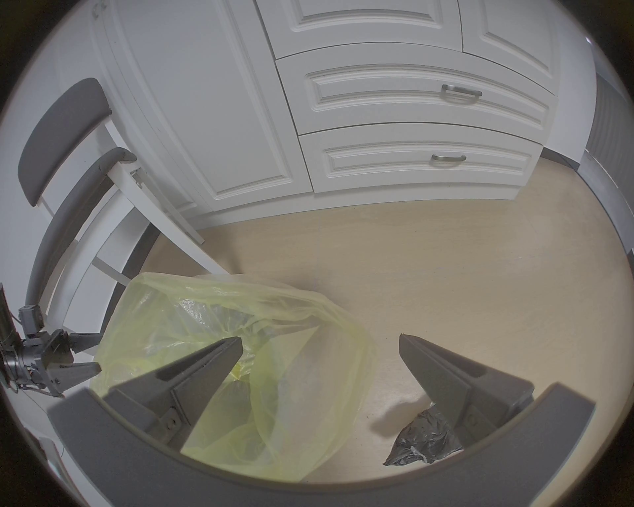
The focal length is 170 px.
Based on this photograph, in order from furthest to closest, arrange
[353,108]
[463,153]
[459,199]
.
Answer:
[459,199] > [463,153] > [353,108]

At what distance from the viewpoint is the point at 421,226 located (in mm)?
457

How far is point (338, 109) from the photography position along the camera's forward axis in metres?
0.308

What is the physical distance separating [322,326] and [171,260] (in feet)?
2.446

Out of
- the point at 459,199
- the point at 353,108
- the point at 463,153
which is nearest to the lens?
the point at 353,108

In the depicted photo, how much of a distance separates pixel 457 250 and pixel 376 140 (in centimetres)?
36.0

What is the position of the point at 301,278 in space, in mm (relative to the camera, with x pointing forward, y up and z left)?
(450, -66, 39)

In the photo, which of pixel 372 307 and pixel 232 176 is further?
pixel 232 176

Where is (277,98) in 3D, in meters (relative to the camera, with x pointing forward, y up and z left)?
(0.291, 0.342, 0.086)

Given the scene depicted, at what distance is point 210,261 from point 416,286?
0.471m

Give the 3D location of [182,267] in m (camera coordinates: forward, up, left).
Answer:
(0.591, -0.056, 0.553)

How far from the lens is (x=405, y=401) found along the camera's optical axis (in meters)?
0.242

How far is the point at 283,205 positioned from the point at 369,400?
0.592 m

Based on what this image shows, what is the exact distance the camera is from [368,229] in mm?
494

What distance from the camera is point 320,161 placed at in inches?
16.75

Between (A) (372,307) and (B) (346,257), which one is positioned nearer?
(A) (372,307)

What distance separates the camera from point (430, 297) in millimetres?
344

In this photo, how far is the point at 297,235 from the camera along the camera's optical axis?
1.782ft

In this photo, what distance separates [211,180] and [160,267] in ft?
1.723

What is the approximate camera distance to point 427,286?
0.361m

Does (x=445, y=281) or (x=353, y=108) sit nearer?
(x=353, y=108)

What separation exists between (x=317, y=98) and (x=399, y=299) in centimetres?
48.2

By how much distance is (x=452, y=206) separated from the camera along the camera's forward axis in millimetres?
470
